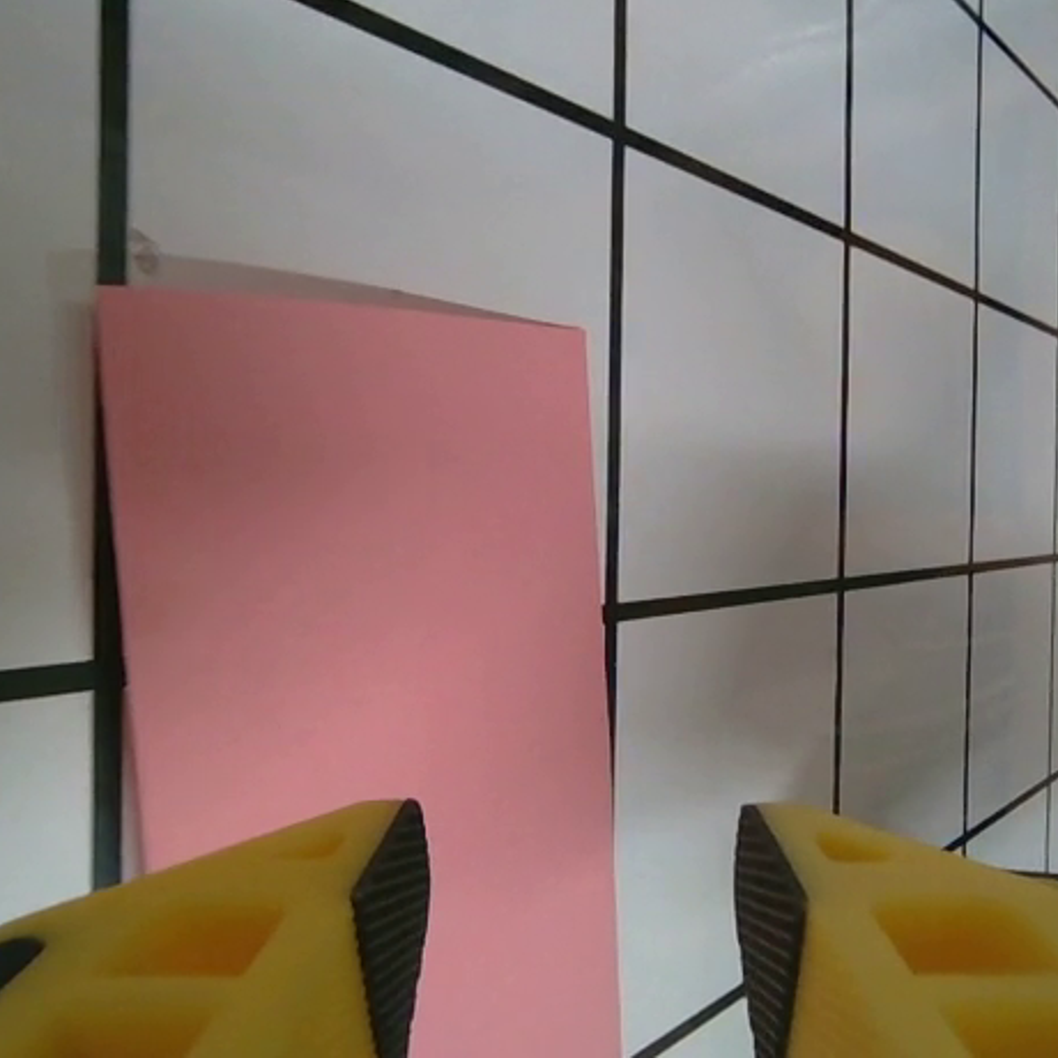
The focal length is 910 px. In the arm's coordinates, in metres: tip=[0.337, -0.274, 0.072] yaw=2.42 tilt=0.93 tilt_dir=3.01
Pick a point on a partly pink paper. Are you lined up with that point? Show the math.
Partly pink paper: pixel (355, 523)
Going straight down, the gripper lands at: (272, 741)
Gap right in the image ≈ 0.014 m
Gap up in the image ≈ 0.032 m
Image right, in the arm's axes = (cos(yaw), sin(yaw)) = (cos(2.42), sin(2.42)) = (-0.751, 0.661)
Image up, in the arm's axes = (-sin(yaw), cos(yaw)) = (-0.661, -0.751)
Move = gap right × image right + gap up × image up = 0.014 × (-0.751, 0.661) + 0.032 × (-0.661, -0.751) = (-0.032, -0.015) m
New position = tip + move = (0.337, -0.274) + (-0.032, -0.015) = (0.305, -0.289) m
Length of the move = √((-0.032)² + (-0.015)²) = 0.035 m
Lined up (within 0.02 m)? 0.035 ≥ 0.02, so no
